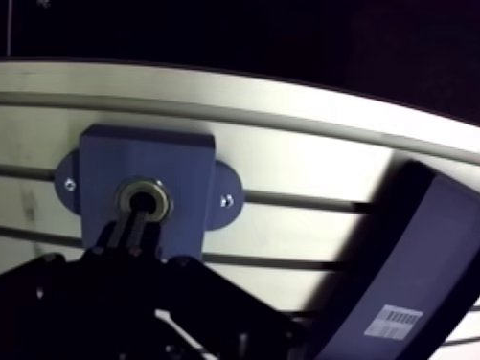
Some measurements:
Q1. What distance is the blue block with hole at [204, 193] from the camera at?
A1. 8.0 inches.

